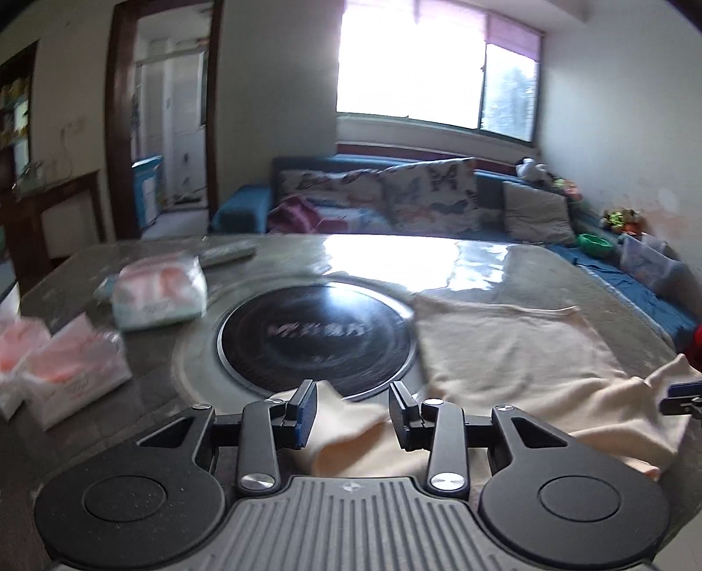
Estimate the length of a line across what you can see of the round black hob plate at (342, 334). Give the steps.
Physical size ≈ 23.2 cm
Edge pixels: (219, 333), (414, 345)
Apparent size = √((414 − 219)² + (345 − 333)²) = 195 px
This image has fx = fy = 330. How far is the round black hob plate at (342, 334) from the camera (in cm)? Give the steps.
Distance from the camera = focal length × physical size ÷ apparent size = 330 × 23.2 ÷ 195 = 39.3 cm
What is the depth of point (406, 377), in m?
0.327
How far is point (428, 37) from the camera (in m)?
2.055
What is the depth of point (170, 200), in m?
3.618
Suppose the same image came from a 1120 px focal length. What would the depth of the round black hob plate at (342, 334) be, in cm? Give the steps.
Distance from the camera = focal length × physical size ÷ apparent size = 1120 × 23.2 ÷ 195 = 133.3 cm
